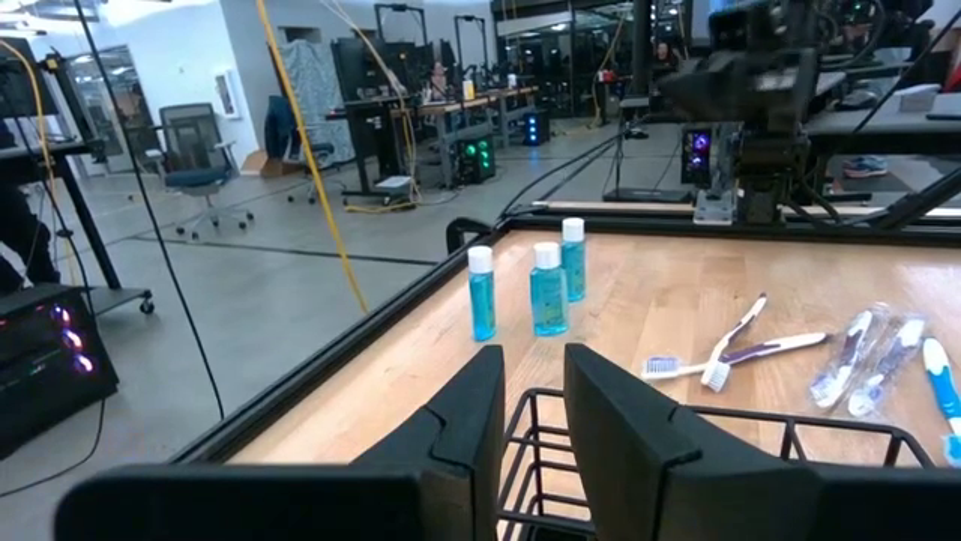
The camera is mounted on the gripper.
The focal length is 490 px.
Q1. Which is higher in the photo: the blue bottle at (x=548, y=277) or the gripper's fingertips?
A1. the blue bottle at (x=548, y=277)

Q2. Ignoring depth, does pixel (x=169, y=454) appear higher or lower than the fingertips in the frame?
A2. lower

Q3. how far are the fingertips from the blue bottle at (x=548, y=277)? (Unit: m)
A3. 0.348 metres

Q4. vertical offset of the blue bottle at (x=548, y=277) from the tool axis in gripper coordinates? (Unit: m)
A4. 0.101 metres down

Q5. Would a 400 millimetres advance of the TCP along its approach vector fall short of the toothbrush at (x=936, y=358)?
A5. no

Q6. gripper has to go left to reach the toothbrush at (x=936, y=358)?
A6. no

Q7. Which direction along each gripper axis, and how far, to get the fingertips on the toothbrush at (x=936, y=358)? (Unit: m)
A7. 0.336 metres right; 0.131 metres down; 0.231 metres forward

